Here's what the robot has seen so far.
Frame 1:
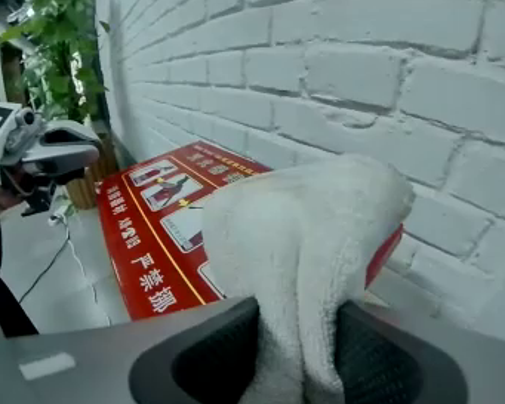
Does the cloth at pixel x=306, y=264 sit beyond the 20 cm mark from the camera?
No
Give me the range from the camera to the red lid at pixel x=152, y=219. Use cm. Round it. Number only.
22
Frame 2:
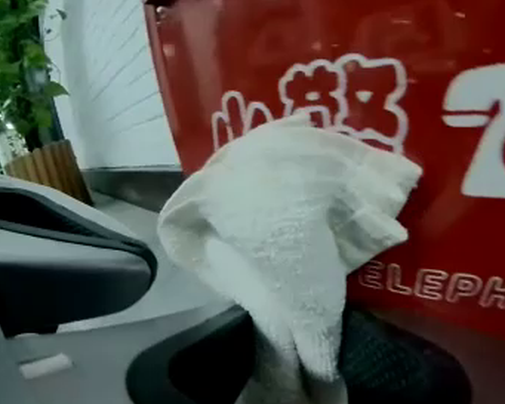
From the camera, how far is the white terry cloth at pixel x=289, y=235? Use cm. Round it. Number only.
8
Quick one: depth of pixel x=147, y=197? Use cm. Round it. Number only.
86
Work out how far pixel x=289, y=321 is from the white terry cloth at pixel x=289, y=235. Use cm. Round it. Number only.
4
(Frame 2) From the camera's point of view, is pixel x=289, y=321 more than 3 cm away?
Yes
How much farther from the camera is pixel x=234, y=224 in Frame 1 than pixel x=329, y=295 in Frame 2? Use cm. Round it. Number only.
4
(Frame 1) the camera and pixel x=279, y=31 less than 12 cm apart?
No
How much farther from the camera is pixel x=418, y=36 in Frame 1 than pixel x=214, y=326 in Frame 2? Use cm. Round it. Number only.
6
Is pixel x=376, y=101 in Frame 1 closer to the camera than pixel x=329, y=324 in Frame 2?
No
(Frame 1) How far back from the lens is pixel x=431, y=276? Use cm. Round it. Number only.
20
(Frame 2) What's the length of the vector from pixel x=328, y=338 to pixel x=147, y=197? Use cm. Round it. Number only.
90
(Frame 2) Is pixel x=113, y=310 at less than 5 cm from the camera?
No
